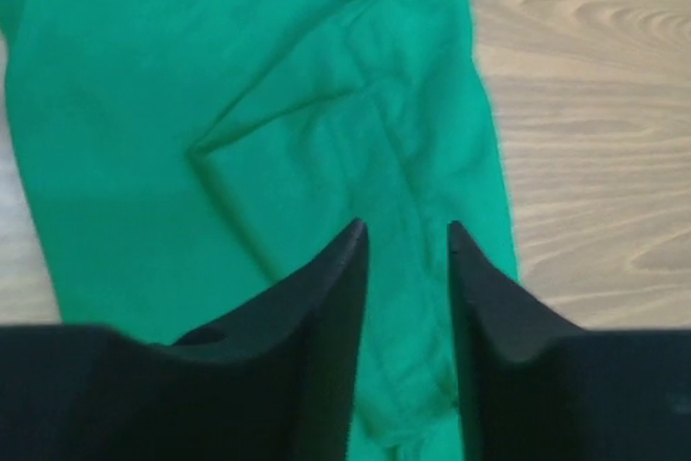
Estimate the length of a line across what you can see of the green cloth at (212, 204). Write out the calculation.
Actual size: about 22.5 cm
Opposite edges: (31, 206), (505, 201)
Size in pixels = sqrt((505 - 31)^2 + (206 - 201)^2) = 474 px
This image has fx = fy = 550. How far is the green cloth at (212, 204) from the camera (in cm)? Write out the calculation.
Depth = focal length * actual size / size in pixels = 550 * 22.5 / 474 = 26.1 cm
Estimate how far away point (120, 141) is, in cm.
21.9
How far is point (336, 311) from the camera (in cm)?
9.6
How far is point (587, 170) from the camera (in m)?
0.36
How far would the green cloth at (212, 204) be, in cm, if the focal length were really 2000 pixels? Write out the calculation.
Depth = focal length * actual size / size in pixels = 2000 * 22.5 / 474 = 94.9 cm
